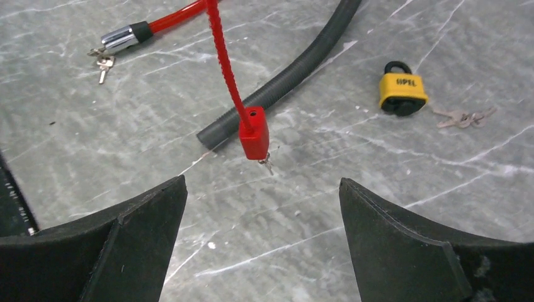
### Is the yellow plastic-cased padlock at (403, 95) at a distance of less than 0.4 meters from the tips of the gripper fingers?
a) Yes
b) No
a) Yes

